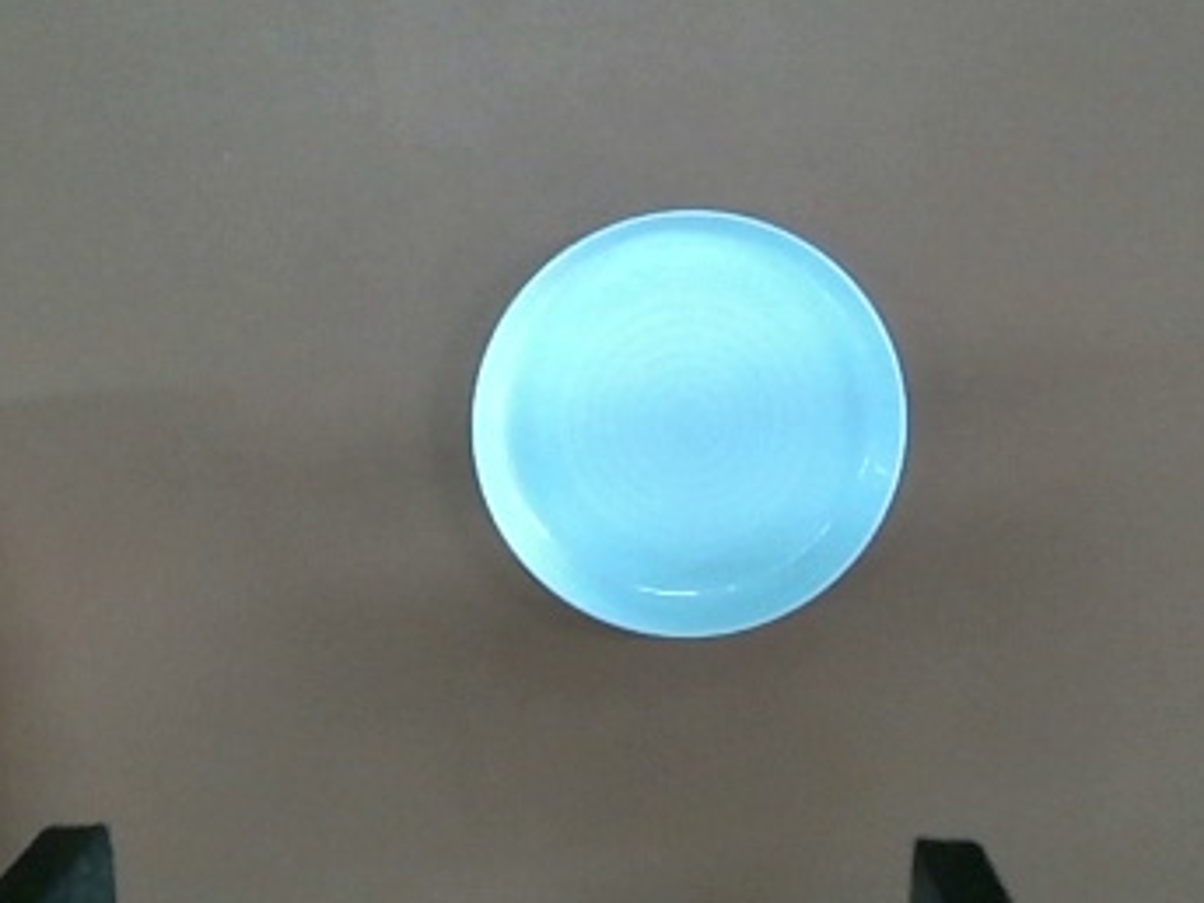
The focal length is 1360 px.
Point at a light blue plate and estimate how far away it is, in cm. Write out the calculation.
Location: (687, 397)
Opposite edges: (474, 423), (904, 423)
Apparent size = 904 - 474 = 430 px
Actual size: about 18.4 cm
Depth = focal length * actual size / apparent size = 1360 * 18.4 / 430 = 58.2 cm
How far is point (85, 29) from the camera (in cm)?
56.2
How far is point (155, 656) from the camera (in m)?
0.60
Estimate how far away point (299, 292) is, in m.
0.58
